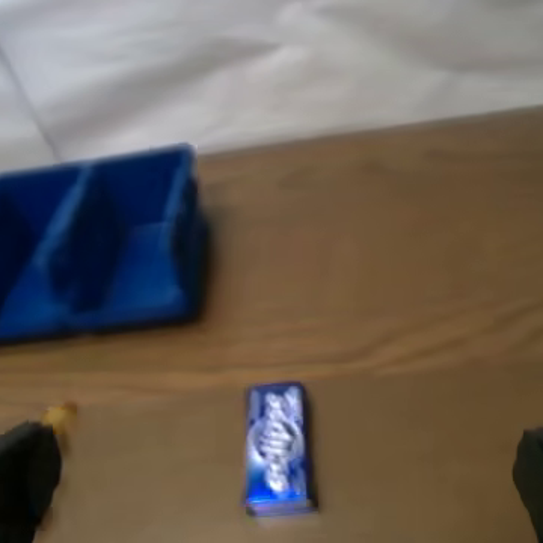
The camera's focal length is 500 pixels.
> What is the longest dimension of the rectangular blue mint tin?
7.7 centimeters.
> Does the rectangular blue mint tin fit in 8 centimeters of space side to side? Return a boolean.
True
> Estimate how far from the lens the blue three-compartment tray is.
37.6 centimeters.
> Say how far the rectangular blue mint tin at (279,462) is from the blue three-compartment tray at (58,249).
23.2 centimeters.
